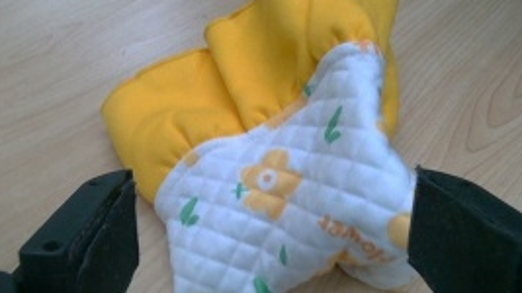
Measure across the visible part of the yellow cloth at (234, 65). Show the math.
Physical size ≈ 15.3 cm
Edges: (104, 103), (391, 21)
Size in the image = √((391 - 104)² + (103 - 21)²) = 298 px
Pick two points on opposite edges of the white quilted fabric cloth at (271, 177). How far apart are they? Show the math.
Physical size ≈ 11.0 cm
Edges: (159, 191), (402, 162)
Size in the image = √((402 - 159)² + (191 - 162)²) = 245 px
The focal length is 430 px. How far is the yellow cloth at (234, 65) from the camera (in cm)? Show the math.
Distance = focal length · physical size / size in the image = 430 · 15.3 / 298 = 22.1 cm
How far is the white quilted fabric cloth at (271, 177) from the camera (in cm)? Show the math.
Distance = focal length · physical size / size in the image = 430 · 11.0 / 245 = 19.3 cm
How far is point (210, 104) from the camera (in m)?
0.227
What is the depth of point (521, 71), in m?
0.294
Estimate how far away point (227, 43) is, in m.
0.224
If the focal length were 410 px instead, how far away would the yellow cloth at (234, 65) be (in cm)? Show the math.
Distance = focal length · physical size / size in the image = 410 · 15.3 / 298 = 21.1 cm
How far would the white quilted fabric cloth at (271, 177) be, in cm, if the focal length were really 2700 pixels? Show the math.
Distance = focal length · physical size / size in the image = 2700 · 11.0 / 245 = 121.2 cm
